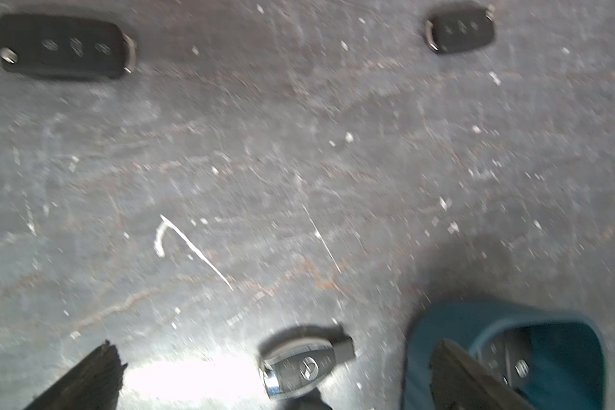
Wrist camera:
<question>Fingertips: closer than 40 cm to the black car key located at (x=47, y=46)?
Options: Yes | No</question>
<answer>Yes</answer>
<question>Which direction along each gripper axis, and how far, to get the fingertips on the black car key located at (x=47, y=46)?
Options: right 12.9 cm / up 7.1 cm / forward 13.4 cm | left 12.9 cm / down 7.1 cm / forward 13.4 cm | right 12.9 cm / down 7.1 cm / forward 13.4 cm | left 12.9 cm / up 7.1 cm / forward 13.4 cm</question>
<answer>left 12.9 cm / up 7.1 cm / forward 13.4 cm</answer>
